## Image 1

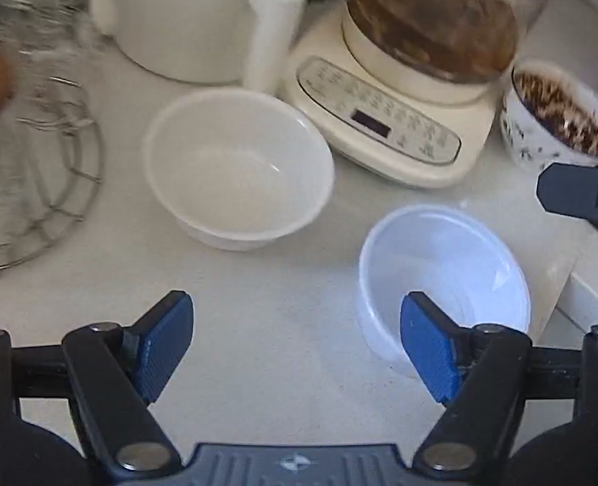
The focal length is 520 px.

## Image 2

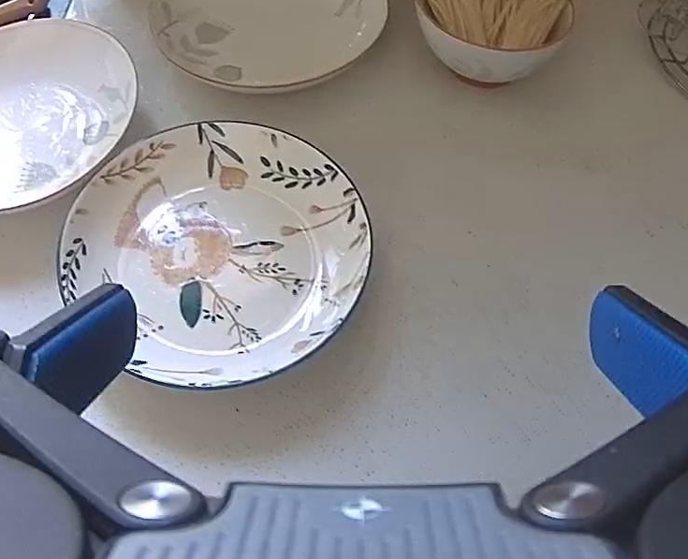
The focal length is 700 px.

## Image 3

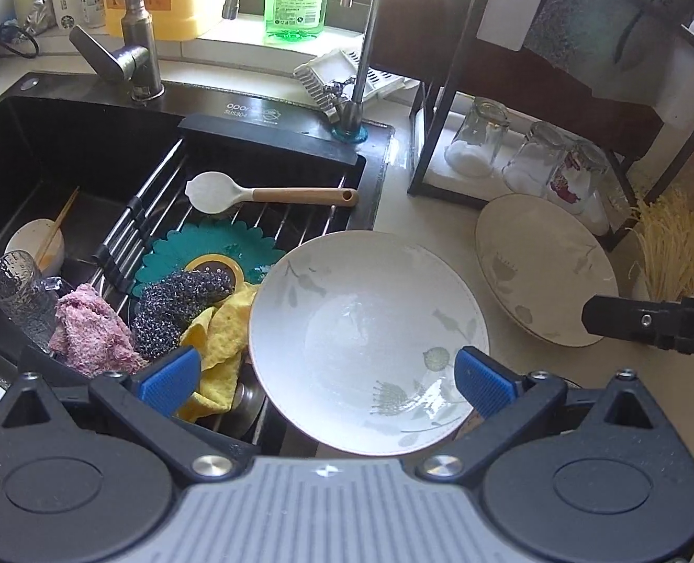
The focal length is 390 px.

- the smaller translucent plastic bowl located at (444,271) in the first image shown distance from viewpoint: 36.1 centimetres
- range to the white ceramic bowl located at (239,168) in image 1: 35.8 centimetres
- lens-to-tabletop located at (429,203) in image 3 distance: 41.4 centimetres
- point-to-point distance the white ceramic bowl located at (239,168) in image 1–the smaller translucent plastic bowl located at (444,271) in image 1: 16.3 centimetres
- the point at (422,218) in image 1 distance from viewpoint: 33.3 centimetres
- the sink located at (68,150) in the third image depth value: 51.4 centimetres
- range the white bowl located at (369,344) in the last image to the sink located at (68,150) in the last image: 59.3 centimetres
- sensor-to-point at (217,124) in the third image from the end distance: 34.5 centimetres
